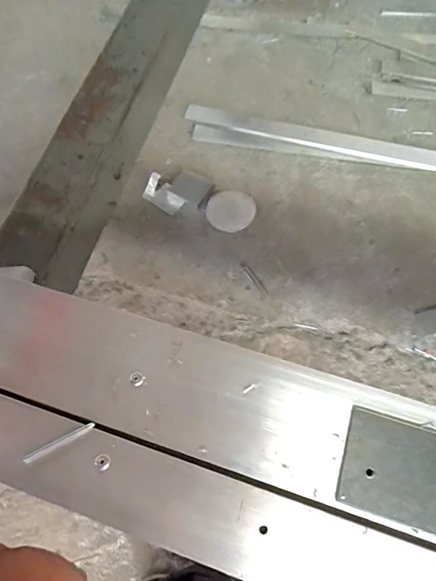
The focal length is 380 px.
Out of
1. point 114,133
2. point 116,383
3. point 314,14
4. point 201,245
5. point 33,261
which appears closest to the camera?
point 116,383

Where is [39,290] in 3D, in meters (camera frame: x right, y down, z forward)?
(-0.142, 0.000, 0.307)

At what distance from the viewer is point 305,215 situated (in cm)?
94.4

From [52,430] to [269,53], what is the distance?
122.5cm

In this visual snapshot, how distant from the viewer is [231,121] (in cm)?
106.7

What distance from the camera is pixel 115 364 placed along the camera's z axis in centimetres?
28.4

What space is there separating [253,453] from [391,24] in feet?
4.706

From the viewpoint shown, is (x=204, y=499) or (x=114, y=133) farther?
(x=114, y=133)

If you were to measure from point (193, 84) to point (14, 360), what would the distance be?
41.83 inches

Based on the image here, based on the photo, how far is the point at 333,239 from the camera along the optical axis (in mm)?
928

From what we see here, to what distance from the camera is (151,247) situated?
37.74 inches

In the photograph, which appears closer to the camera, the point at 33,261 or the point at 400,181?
the point at 33,261

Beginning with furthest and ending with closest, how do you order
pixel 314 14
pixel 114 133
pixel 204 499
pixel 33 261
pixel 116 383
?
pixel 314 14
pixel 114 133
pixel 33 261
pixel 116 383
pixel 204 499

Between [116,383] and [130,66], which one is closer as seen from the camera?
[116,383]

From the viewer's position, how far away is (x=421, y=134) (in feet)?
3.378

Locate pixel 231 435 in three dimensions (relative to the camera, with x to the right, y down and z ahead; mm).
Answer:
(9, 99, 263)

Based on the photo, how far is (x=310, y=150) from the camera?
1018mm

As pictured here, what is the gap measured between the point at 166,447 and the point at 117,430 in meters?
0.037

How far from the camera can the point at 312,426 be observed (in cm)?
26.2

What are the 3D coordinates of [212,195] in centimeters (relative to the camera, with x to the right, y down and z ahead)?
(-1.5, -23.9, 96.7)

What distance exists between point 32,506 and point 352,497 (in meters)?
0.716

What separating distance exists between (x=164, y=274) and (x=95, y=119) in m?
0.426

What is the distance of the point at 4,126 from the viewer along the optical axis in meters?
1.260
